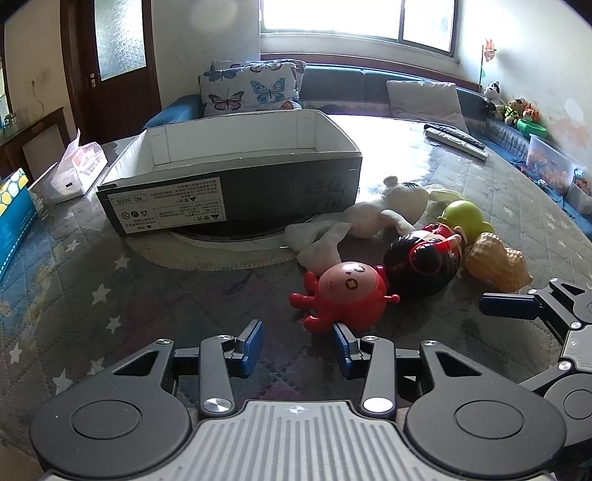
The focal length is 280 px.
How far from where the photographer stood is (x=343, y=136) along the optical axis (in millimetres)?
304

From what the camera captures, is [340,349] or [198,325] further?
[198,325]

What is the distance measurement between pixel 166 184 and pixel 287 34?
99.04 inches

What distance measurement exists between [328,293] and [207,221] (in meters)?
0.17

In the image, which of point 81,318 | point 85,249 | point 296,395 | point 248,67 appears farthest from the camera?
point 248,67

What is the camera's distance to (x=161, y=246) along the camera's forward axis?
258mm

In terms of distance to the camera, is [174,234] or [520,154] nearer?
[174,234]

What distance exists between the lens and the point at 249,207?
273mm

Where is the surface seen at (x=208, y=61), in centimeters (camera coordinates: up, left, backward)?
(139.6, 63.1, -148.9)

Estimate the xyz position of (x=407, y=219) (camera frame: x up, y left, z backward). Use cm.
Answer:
(4.0, -10.7, -25.4)

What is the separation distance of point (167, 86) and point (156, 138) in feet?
5.82

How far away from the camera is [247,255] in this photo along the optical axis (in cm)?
25.1

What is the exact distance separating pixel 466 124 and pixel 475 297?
2.22 m

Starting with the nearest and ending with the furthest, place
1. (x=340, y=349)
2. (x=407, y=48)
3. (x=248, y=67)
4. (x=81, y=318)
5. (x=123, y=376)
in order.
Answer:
(x=123, y=376) → (x=340, y=349) → (x=81, y=318) → (x=248, y=67) → (x=407, y=48)

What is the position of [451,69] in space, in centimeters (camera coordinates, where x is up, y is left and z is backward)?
(201.1, -161.4, -203.9)

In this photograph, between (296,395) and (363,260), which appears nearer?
(296,395)

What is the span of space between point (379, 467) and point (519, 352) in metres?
0.22

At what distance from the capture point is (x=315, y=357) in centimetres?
17.8

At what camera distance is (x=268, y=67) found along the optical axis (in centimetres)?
133.7

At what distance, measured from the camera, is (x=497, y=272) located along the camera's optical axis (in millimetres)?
202

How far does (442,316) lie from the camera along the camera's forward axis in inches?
7.92

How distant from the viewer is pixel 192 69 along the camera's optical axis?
4.928 ft

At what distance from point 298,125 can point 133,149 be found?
0.822ft
